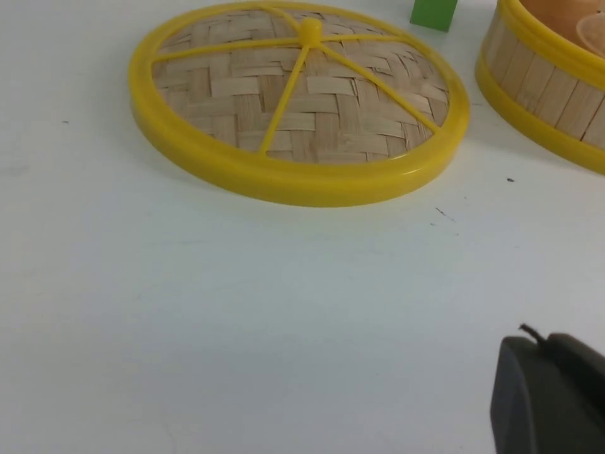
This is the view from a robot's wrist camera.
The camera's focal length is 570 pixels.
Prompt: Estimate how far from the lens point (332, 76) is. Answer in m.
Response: about 0.354m

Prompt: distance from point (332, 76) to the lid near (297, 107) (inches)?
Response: about 1.5in

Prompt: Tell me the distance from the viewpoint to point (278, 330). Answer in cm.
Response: about 25.5cm

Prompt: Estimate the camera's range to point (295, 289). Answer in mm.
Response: about 273mm

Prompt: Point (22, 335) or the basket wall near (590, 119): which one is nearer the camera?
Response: point (22, 335)

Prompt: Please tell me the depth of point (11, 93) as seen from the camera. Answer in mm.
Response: about 361mm

